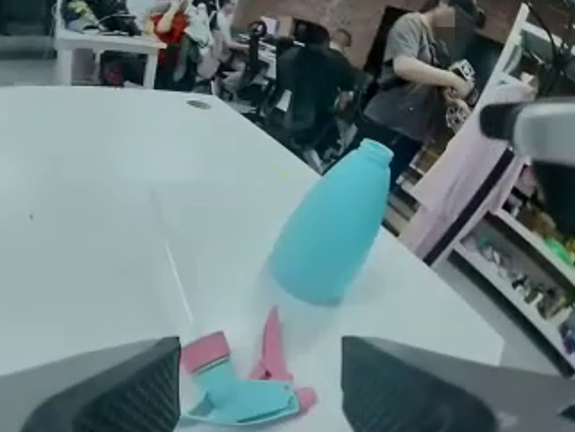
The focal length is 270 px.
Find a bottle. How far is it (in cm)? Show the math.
Position in the image: (326, 237)
Opposite edges: (301, 202), (374, 238)
Size in the image = sqrt((374 - 301)^2 + (238 - 202)^2) = 81 px
Real size ≈ 6.5 cm
Distance from the camera = focal length * real size / size in the image = 270 * 6.5 / 81 = 21.7 cm
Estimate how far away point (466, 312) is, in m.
0.295
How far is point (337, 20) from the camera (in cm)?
317.4
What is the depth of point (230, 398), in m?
0.141
